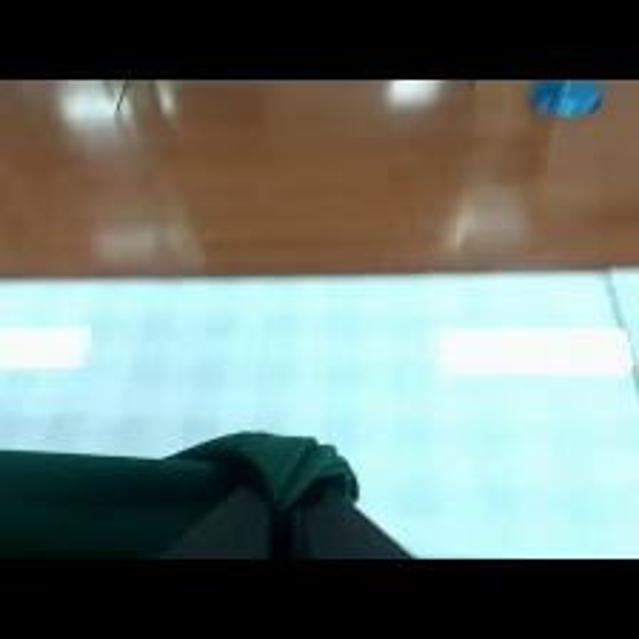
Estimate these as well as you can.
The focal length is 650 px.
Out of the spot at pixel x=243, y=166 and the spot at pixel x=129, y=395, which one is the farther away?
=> The spot at pixel x=243, y=166.
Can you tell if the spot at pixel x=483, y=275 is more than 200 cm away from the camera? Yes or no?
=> No.
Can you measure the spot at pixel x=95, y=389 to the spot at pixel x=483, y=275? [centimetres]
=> Roughly 51.8 cm.
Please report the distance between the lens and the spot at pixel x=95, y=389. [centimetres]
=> Roughly 80.3 cm.
